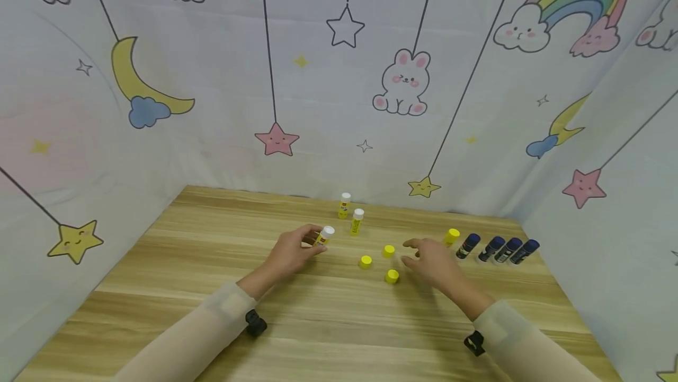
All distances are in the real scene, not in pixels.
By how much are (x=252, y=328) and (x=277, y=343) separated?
5.5 centimetres

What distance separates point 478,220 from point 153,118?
908 millimetres

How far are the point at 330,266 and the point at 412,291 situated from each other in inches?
7.46

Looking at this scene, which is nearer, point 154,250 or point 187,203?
point 154,250

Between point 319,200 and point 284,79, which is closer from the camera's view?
point 284,79

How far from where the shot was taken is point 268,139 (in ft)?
2.101

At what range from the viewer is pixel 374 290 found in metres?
0.559

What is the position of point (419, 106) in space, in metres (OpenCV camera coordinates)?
(0.164, -0.203, 0.562)

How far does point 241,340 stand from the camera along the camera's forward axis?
0.451 meters

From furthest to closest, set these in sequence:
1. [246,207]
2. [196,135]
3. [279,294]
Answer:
1. [246,207]
2. [196,135]
3. [279,294]

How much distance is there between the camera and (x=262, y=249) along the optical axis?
61.7 cm

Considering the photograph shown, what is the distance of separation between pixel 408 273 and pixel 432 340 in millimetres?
150

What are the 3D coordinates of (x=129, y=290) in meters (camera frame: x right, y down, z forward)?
(-0.418, 0.215, 0.507)

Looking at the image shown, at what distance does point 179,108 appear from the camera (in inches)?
23.78

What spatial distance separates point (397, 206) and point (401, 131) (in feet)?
0.880

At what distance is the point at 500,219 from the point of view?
790mm

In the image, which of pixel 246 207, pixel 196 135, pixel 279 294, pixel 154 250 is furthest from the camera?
pixel 246 207

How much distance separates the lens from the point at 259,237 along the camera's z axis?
2.116 feet

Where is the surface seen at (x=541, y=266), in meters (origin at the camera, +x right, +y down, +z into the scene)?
(0.509, 0.216, 0.668)

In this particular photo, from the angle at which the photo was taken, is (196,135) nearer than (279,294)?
No

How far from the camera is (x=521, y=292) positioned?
60.0 centimetres

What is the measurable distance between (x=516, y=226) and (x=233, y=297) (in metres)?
0.784

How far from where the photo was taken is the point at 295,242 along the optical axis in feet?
1.642
